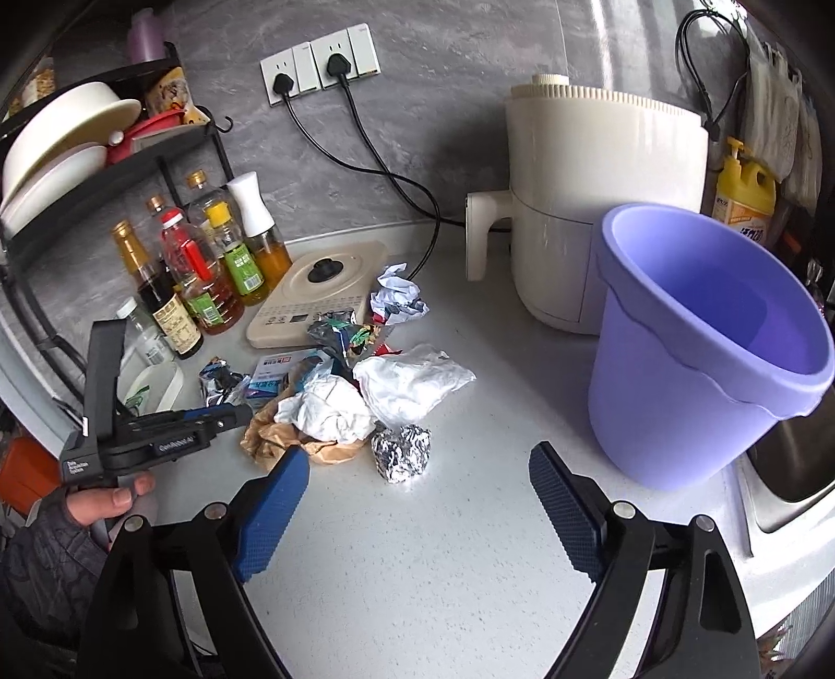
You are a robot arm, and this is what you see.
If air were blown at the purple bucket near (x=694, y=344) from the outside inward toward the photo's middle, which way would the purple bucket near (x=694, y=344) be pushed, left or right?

left

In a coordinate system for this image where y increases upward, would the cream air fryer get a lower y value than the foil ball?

no

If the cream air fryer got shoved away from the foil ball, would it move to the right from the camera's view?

yes

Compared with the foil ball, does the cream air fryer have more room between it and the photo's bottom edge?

yes

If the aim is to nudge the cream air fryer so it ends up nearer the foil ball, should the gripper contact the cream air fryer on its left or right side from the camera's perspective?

right

